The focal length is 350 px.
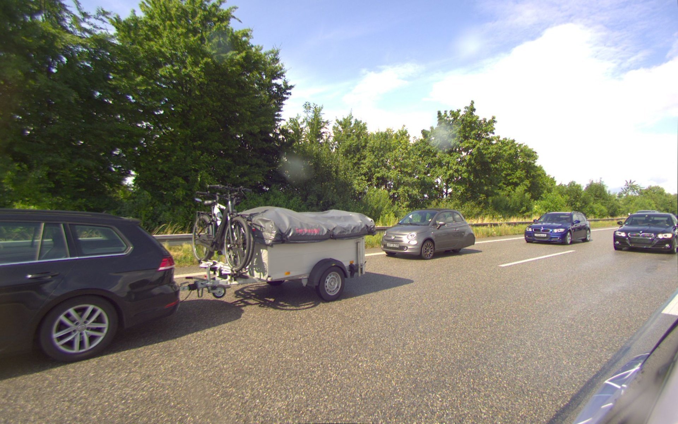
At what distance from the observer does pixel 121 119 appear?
11.7 m

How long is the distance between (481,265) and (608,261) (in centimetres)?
375

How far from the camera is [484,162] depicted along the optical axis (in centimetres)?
2518

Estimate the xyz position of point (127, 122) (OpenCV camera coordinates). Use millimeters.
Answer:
(-6963, -2752, 11782)

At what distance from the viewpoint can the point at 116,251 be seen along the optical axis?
12.2 feet

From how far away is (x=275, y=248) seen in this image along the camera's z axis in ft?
17.1

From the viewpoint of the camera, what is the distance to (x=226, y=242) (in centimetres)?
532

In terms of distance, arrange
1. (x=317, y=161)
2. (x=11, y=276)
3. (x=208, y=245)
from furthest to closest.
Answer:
(x=317, y=161) → (x=208, y=245) → (x=11, y=276)

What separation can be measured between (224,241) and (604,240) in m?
18.3

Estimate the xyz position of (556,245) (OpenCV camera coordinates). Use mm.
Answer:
(9242, 1503, 14588)

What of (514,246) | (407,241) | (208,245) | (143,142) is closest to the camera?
(208,245)

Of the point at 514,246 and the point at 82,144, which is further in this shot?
the point at 514,246

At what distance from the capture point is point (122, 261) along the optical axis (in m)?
3.66

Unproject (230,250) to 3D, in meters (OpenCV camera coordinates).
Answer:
(-1.63, 0.65, 5.52)

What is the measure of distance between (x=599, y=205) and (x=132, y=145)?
5293 cm

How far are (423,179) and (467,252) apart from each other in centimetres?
1494

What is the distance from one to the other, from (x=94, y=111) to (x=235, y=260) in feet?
30.4

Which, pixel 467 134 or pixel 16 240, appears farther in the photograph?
pixel 467 134

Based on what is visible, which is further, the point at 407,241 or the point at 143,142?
the point at 143,142

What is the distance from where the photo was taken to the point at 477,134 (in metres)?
25.5

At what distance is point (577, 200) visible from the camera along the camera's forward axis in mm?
40624

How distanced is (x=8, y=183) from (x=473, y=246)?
1528 centimetres

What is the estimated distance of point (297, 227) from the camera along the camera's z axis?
203 inches
